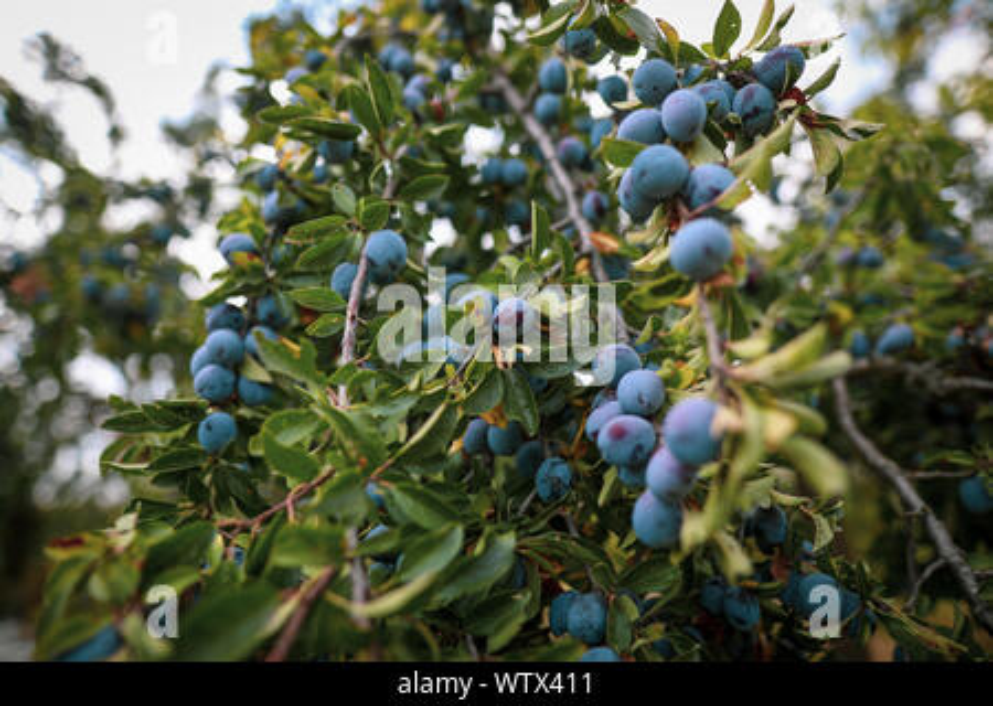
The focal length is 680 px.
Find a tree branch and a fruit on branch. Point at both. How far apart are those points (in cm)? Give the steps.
Tree branch: pixel (301, 616), depth ≈ 14.1 cm
Fruit on branch: pixel (691, 431), depth ≈ 14.2 cm
Difference in the image plane ≈ 8.9 cm
Depth difference = 14.2 − 14.1 = 0.1 cm
Straight-line distance = √(difference in the image plane² + depth difference²) = √(8.9² + 0.1²) = 8.9 cm
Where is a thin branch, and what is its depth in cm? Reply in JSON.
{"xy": [281, 504], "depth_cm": 17.3}
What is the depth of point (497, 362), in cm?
20.1
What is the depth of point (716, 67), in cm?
20.9
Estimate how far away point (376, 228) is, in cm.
24.8
